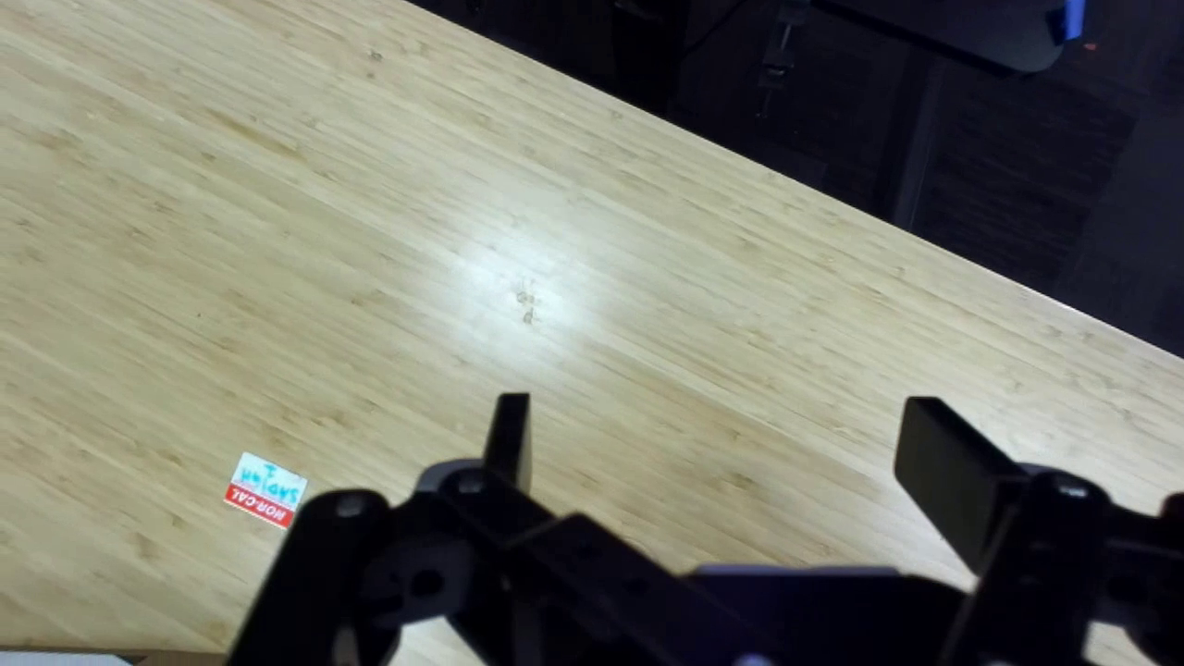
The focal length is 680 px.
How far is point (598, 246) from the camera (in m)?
0.452
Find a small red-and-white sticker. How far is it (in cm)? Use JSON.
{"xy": [265, 488], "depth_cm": 46.8}
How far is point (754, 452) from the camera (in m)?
0.438
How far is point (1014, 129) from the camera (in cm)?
110.7
